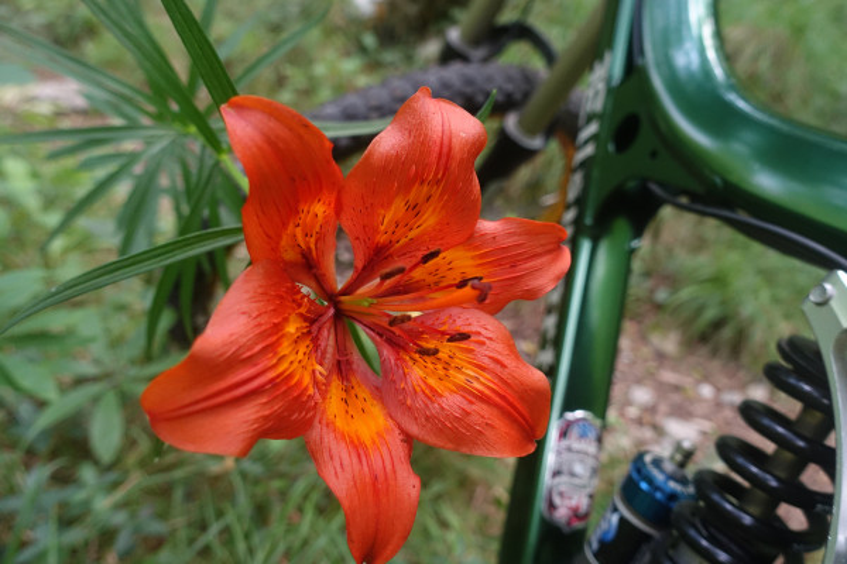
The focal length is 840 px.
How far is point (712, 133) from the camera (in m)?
0.275
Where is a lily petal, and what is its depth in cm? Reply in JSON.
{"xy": [412, 188], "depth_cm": 21.1}
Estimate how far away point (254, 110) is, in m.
0.187
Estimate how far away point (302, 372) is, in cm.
20.0
